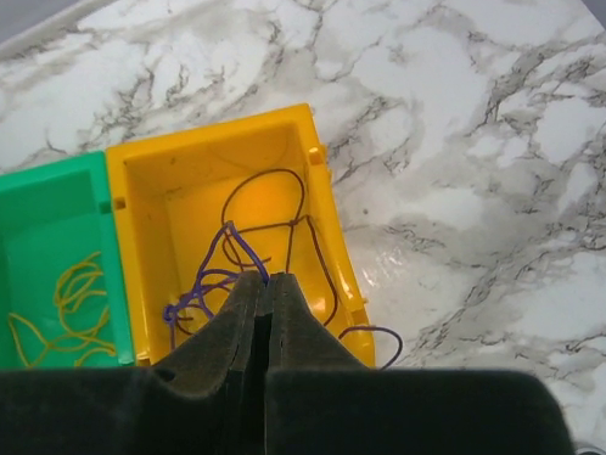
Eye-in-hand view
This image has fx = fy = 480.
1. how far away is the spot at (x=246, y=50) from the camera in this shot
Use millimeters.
364mm.
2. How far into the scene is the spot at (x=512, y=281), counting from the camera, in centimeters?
32.5cm.
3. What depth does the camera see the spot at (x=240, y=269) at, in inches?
12.8in.
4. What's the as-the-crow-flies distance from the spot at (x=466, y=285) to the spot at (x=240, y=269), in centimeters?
15.3cm.
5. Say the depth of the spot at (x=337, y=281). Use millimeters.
251mm.
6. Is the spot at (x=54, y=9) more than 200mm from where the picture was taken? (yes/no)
Yes.
